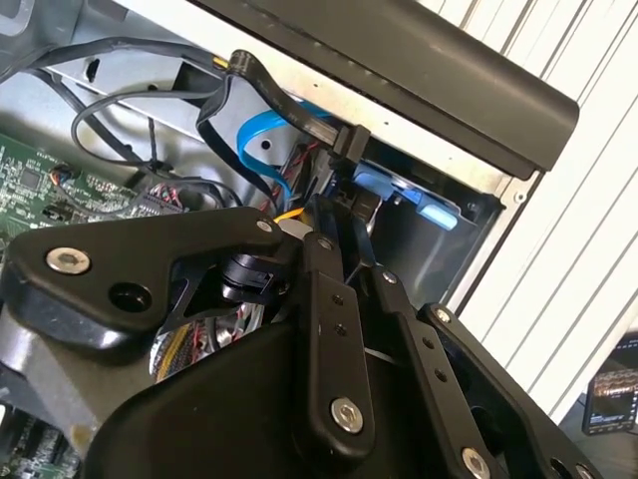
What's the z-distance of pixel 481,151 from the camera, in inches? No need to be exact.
6 in
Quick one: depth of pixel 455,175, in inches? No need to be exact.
6 in
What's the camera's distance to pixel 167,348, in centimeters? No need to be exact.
25 cm
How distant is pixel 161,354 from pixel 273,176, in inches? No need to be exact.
6 in
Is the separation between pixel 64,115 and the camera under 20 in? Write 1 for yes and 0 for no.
1
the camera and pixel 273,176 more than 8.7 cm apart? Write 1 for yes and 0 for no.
1
